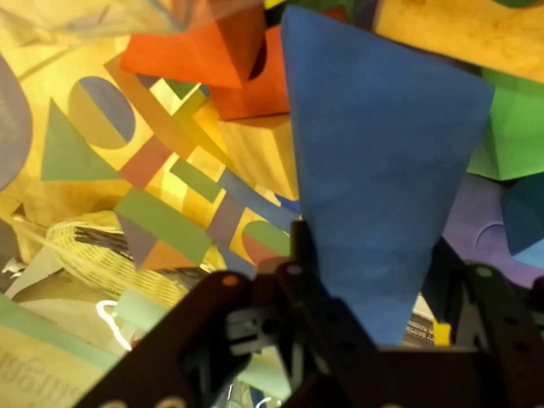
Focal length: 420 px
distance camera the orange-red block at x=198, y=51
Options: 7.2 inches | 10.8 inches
7.2 inches

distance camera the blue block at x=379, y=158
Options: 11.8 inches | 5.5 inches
5.5 inches

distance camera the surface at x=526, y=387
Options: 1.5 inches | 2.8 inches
2.8 inches

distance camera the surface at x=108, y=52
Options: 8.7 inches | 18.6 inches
8.7 inches

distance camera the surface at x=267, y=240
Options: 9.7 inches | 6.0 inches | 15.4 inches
9.7 inches

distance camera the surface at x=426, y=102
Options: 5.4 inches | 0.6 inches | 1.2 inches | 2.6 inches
5.4 inches

